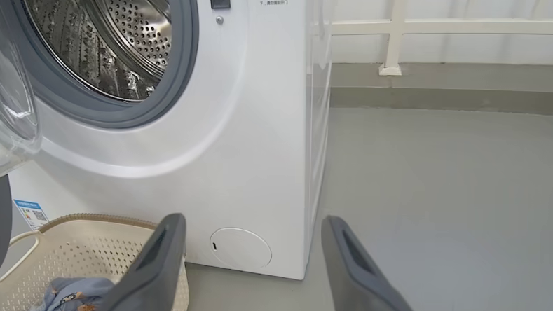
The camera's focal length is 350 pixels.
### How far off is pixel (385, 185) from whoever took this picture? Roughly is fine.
approximately 0.82 metres

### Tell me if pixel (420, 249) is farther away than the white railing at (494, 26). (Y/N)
N

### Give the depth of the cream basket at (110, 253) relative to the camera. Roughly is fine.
approximately 0.60 metres

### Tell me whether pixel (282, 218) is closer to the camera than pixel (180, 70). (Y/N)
N

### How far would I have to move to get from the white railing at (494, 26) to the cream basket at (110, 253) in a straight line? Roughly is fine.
approximately 1.15 metres

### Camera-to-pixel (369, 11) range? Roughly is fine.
approximately 1.09 metres

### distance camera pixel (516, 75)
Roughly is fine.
approximately 1.12 metres

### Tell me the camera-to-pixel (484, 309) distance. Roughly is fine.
approximately 0.55 metres

